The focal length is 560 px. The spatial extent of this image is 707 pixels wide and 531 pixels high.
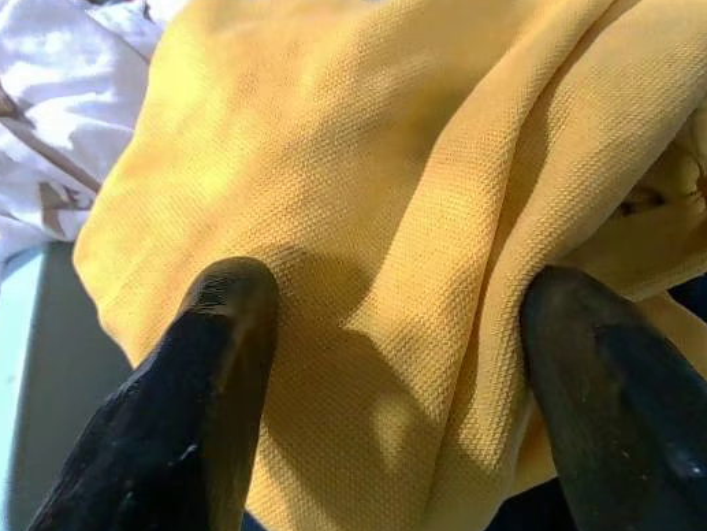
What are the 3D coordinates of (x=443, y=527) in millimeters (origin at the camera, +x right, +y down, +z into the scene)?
(16, 47, 100)

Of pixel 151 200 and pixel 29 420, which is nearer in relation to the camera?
pixel 151 200

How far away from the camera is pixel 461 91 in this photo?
123 millimetres

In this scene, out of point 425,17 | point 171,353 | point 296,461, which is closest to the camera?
point 171,353

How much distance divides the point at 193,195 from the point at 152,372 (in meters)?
0.07

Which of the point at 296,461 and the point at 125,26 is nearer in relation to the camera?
the point at 296,461

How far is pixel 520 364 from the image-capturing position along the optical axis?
94 mm

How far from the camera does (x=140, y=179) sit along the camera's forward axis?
13.9cm

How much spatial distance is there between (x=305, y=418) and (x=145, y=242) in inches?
2.31

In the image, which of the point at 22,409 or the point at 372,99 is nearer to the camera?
the point at 372,99

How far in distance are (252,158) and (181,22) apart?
59 millimetres

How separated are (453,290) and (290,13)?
3.56 inches

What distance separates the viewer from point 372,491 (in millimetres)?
94

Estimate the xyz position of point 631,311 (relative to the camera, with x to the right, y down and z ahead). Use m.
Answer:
(0.038, 0.006, 0.075)

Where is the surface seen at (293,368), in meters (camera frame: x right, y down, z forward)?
(-0.011, 0.019, 0.101)

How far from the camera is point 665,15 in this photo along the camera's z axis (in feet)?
0.39

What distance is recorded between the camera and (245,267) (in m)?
0.10

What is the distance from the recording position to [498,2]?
0.434ft

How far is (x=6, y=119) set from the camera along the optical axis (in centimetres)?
24.4

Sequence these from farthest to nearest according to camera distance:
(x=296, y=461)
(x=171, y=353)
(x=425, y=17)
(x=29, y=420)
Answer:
(x=29, y=420)
(x=425, y=17)
(x=296, y=461)
(x=171, y=353)

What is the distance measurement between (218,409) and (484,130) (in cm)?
7.2

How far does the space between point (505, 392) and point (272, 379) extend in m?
0.04

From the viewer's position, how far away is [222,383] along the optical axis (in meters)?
0.07
